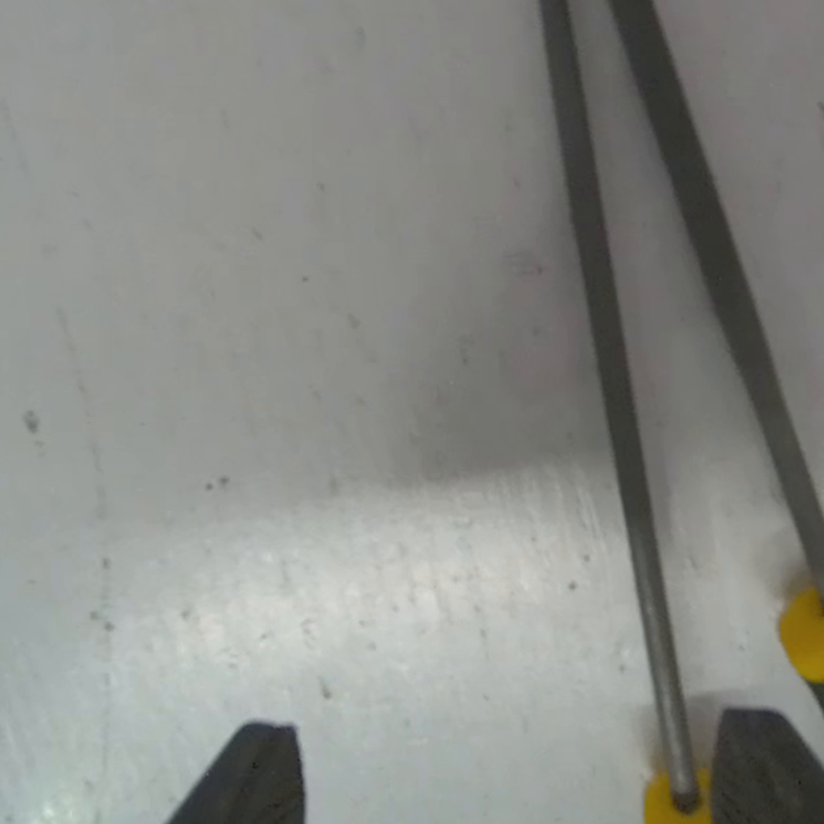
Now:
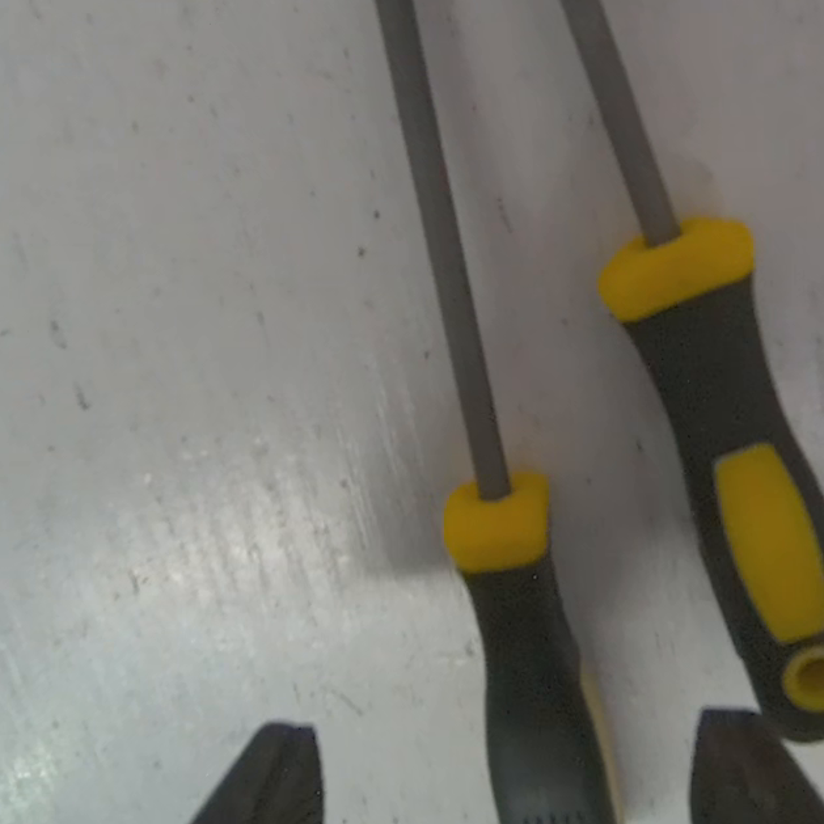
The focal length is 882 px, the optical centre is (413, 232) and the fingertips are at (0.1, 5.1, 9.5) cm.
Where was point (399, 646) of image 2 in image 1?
out of view
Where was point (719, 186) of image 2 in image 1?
out of view
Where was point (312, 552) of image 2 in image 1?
[513, 821]
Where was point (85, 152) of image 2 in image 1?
[347, 500]
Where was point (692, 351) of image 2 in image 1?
out of view
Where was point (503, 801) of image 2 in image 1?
out of view
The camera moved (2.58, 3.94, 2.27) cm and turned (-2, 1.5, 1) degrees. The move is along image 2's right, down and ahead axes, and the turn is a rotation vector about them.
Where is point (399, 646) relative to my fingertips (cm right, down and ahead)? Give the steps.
In image 1: out of view, so can't triangulate
Estimated depth ~ 11.4 cm
Right of the camera ~ -0.2 cm
Down from the camera ~ 5.0 cm
Offset = (right, down, depth) - fingertips = (-0.2, 5.0, 11.4) - (0.1, 5.1, 9.5) = (-0.3, -0.1, 1.9) cm
If I closed now, would that point be between the fingertips? no
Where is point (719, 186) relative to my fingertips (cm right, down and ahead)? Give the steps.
In image 1: out of view, so can't triangulate
Estimated depth ~ 9.8 cm
Right of the camera = (x - centre x) * depth / focal length = (719 - 413) * 9.8 / 882 = 3.4 cm
Down from the camera = (y - centre y) * depth / focal length = (186 - 232) * 9.8 / 882 = -0.5 cm
Offset = (right, down, depth) - fingertips = (3.4, -0.5, 9.8) - (0.1, 5.1, 9.5) = (3.3, -5.6, 0.3) cm
If I closed now, would that point be between the fingertips? no
